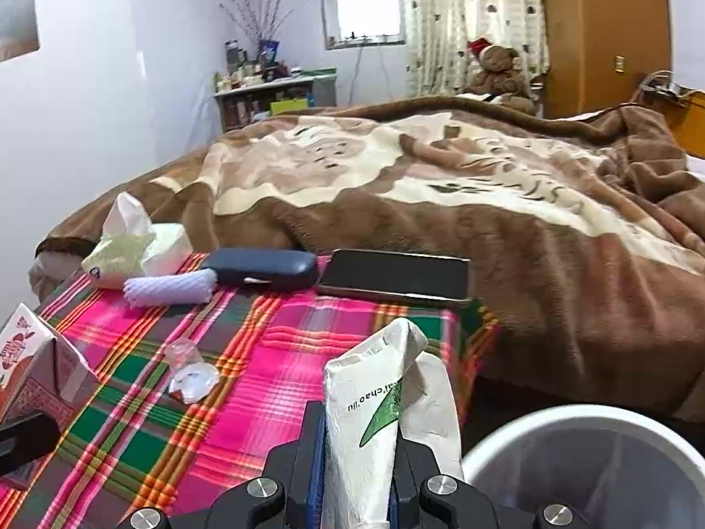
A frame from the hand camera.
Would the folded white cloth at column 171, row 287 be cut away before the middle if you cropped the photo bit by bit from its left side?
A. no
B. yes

B. yes

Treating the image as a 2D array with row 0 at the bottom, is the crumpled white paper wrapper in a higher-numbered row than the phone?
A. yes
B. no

B. no

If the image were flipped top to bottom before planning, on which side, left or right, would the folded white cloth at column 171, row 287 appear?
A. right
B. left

B. left

